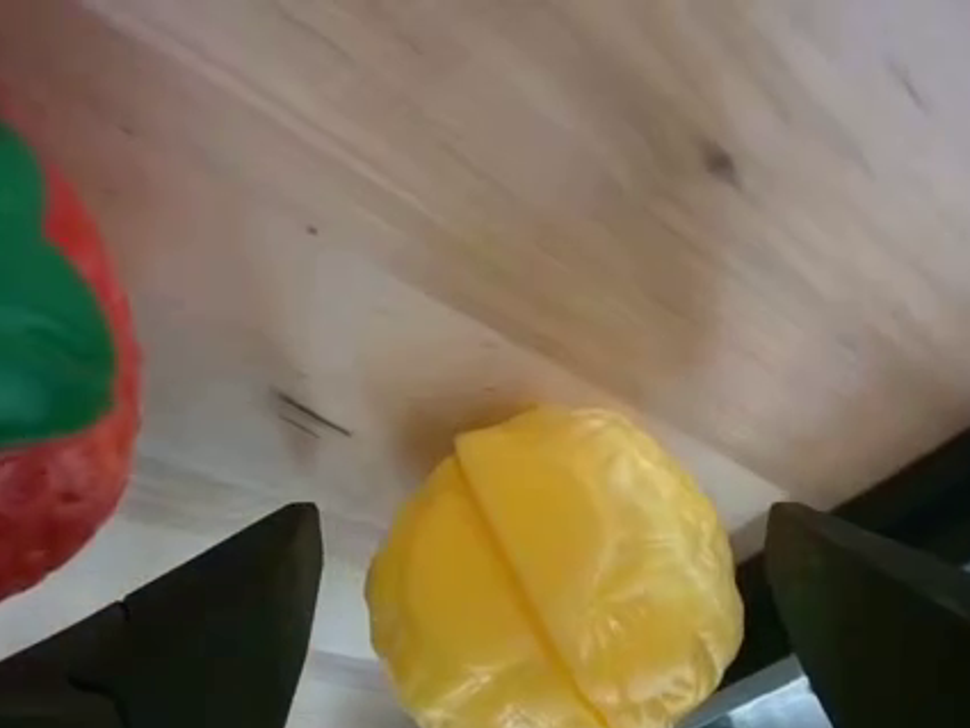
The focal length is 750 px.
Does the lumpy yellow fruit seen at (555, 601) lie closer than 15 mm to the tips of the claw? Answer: No.
